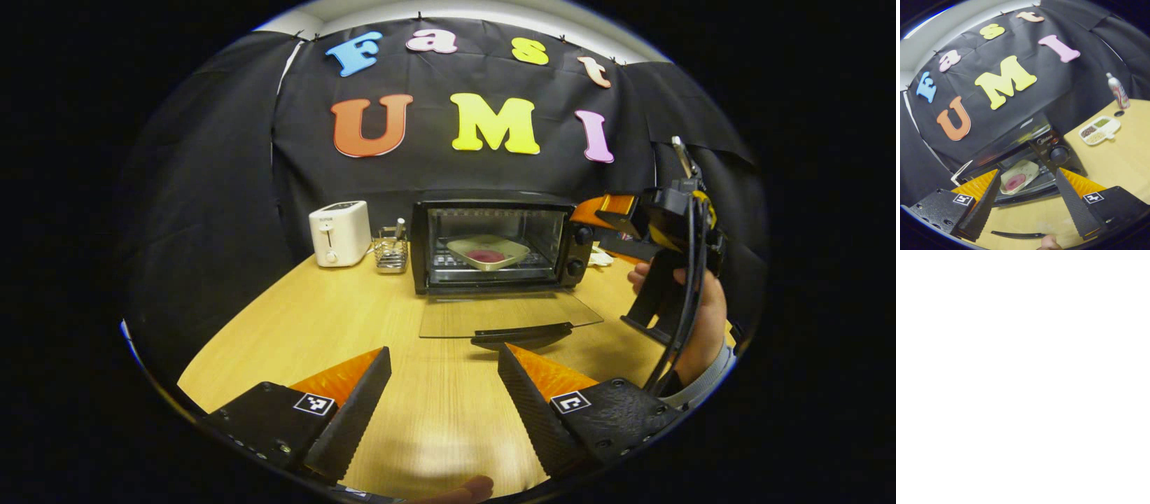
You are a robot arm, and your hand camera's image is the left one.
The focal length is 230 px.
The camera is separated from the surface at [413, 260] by 0.374 m.
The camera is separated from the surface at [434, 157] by 0.697 m.
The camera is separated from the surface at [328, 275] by 0.479 m.
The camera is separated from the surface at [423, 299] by 0.391 m.
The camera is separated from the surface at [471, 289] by 0.398 m.
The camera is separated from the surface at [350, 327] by 0.309 m.
